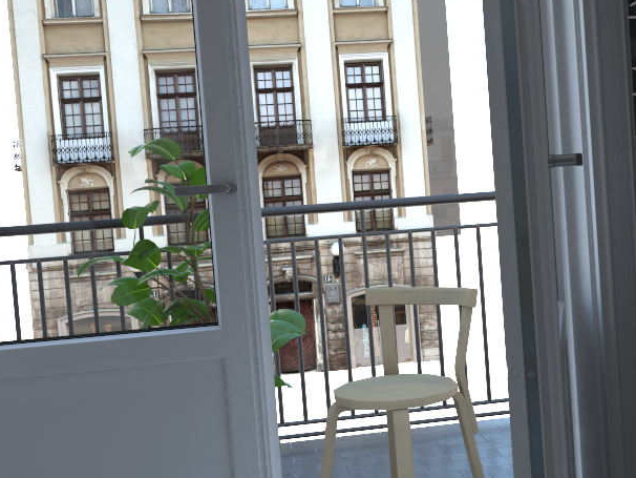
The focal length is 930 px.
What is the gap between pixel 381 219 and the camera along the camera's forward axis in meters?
24.4

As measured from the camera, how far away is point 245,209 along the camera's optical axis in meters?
1.77

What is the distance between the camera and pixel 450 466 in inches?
134

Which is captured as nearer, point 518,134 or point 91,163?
point 518,134

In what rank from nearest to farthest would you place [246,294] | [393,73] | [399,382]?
[246,294] → [399,382] → [393,73]

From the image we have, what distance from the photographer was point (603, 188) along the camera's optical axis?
1657mm

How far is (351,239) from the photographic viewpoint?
2408 cm

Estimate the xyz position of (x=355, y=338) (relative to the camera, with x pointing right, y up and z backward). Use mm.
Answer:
(983, -2608, -24388)

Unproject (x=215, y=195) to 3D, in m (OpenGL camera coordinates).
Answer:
(-0.19, 0.08, -1.76)

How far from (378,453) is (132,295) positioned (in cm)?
212

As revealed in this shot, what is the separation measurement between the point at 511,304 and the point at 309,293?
2285 centimetres

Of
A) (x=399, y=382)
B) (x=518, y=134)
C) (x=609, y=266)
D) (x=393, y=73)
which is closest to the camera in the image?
(x=518, y=134)

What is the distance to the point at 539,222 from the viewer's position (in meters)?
1.24

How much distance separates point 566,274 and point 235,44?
0.78 meters

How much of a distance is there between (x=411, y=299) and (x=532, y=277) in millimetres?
1806

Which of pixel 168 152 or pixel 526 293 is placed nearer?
pixel 526 293

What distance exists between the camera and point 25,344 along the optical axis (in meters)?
1.76

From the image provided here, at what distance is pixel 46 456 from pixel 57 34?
77 cm

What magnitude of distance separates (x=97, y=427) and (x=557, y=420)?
2.97ft

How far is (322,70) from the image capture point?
23.9m

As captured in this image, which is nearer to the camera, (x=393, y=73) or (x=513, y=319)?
(x=513, y=319)

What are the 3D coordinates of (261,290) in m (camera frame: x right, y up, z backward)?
(-0.11, -0.10, -1.82)

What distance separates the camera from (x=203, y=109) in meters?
1.76
